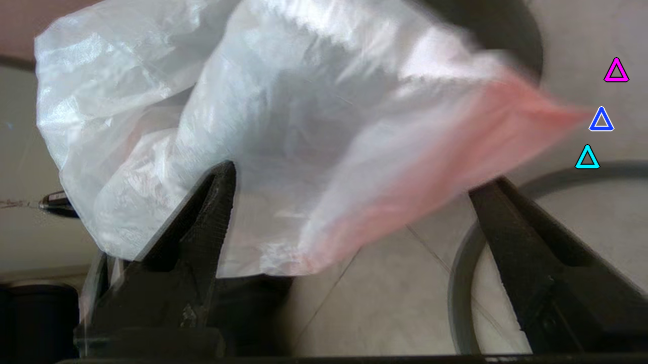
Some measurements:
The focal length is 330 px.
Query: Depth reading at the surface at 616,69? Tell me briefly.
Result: From where the picture was taken, the surface at 616,69 is about 23.0 centimetres away.
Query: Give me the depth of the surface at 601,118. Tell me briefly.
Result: From where the picture was taken, the surface at 601,118 is about 23.5 centimetres away.
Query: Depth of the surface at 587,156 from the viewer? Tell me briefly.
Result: Relative to the camera, the surface at 587,156 sits at a depth of 24.1 centimetres.
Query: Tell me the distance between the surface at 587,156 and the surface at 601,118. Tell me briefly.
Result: The surface at 587,156 and the surface at 601,118 are 2.9 centimetres apart.
